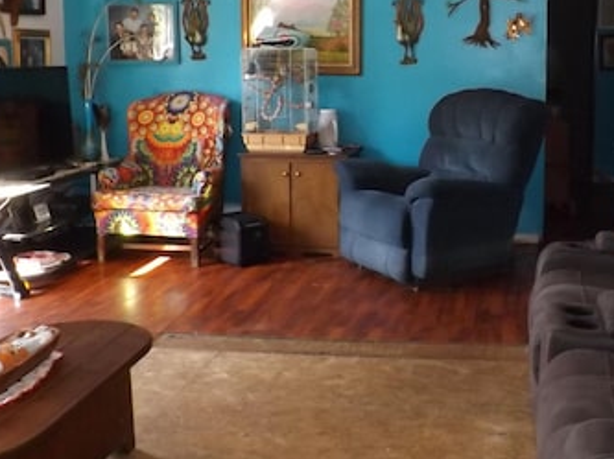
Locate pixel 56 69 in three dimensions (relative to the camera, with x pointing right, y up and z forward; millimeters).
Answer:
(-1575, 1024, 5732)

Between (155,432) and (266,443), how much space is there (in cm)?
40

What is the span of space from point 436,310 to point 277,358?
0.98m

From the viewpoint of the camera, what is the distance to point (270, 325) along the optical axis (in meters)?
4.25

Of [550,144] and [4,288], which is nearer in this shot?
[4,288]

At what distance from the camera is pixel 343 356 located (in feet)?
12.4

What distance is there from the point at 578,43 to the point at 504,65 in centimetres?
236

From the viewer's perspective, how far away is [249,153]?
5.56 m

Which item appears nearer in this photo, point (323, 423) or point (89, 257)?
point (323, 423)

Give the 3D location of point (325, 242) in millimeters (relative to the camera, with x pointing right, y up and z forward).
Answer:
(121, -78, 5525)

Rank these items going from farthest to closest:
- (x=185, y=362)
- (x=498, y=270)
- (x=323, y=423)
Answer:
(x=498, y=270), (x=185, y=362), (x=323, y=423)

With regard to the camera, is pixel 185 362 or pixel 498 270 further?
pixel 498 270

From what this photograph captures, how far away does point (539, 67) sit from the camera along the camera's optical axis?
5.42m

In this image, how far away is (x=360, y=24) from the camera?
18.6 feet

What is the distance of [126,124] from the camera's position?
20.6ft

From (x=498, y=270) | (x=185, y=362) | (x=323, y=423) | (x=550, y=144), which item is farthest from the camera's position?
(x=550, y=144)

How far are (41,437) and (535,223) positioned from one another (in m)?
4.03

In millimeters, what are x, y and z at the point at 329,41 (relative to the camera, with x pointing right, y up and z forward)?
(145, 1238, 5717)

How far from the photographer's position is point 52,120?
5673mm

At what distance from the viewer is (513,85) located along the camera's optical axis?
18.0ft

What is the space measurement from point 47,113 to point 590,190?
4.45 meters

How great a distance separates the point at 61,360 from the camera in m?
2.78

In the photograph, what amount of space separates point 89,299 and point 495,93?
2513mm
